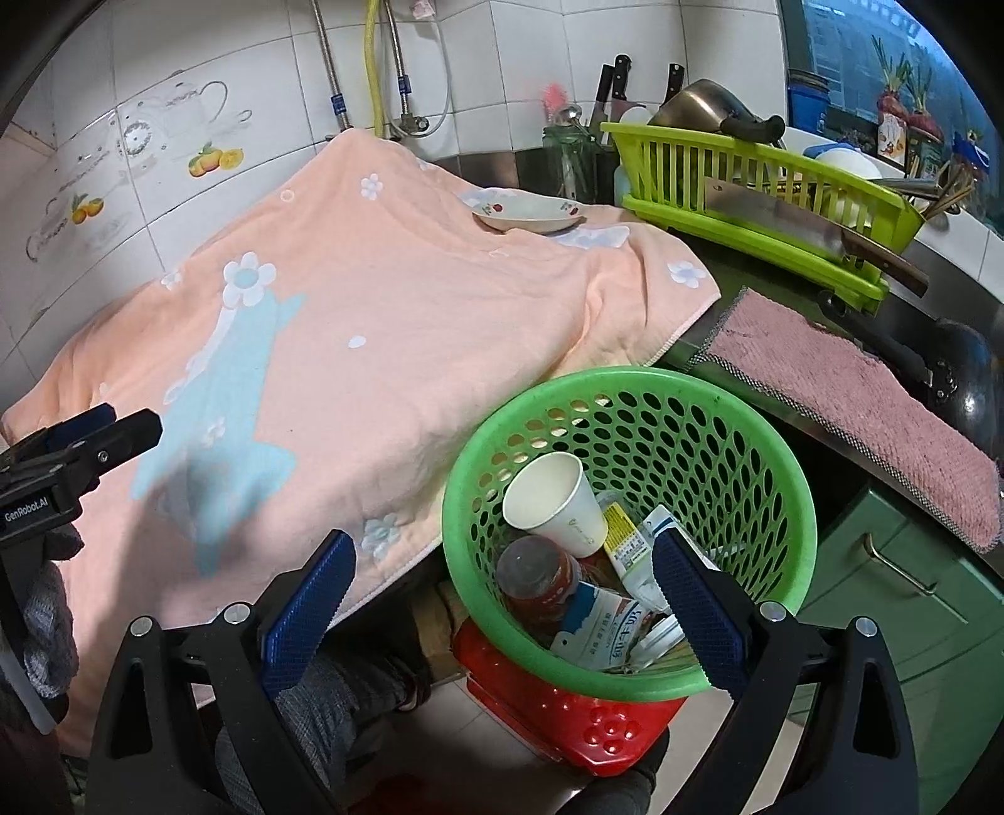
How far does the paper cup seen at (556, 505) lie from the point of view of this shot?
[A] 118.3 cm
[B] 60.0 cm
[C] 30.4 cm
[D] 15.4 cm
[C]
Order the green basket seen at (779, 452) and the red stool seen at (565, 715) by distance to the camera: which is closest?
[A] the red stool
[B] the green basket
[B]
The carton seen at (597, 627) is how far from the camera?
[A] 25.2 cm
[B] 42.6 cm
[A]
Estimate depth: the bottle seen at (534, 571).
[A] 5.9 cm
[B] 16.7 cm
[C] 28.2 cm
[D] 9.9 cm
[C]
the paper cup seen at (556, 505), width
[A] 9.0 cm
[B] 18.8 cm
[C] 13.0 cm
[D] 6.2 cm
[A]
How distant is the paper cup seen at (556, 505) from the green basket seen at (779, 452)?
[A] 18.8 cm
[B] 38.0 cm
[A]
